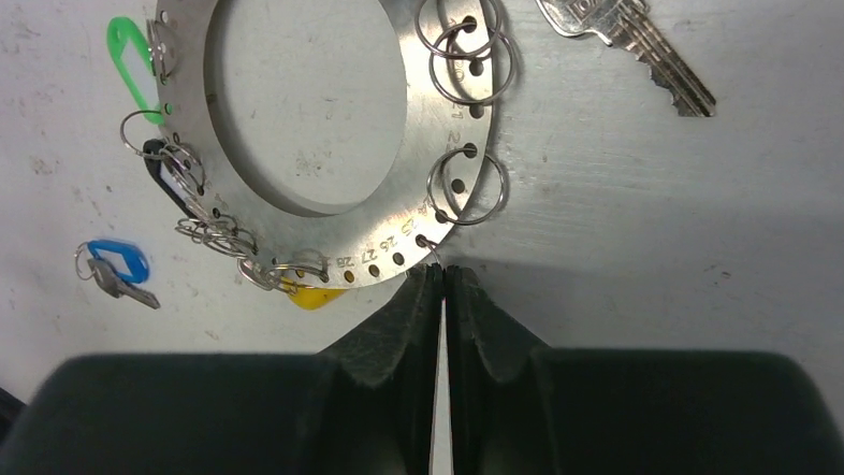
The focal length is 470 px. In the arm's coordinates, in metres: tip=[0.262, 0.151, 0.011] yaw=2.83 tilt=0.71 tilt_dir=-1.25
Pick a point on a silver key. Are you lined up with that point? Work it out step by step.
Silver key: pixel (619, 9)
Where the gripper would land if lowered straight down: (448, 268)
Gap right in the picture ≈ 0.045 m
Gap up in the picture ≈ 0.076 m
Picture right, in the arm's axes = (cos(yaw), sin(yaw)) = (cos(2.83), sin(2.83)) = (-0.952, 0.307)
Picture up, in the arm's axes = (-sin(yaw), cos(yaw)) = (-0.307, -0.952)
Move = gap right × picture right + gap up × picture up = 0.045 × (-0.952, 0.307) + 0.076 × (-0.307, -0.952) = (-0.066, -0.059) m
Target = tip + move = (0.262, 0.151) + (-0.066, -0.059) = (0.196, 0.092) m
Length of the move = √((-0.066)² + (-0.059)²) = 0.089 m
Lined up (within 0.02 m)? 0.089 ≥ 0.02, so no
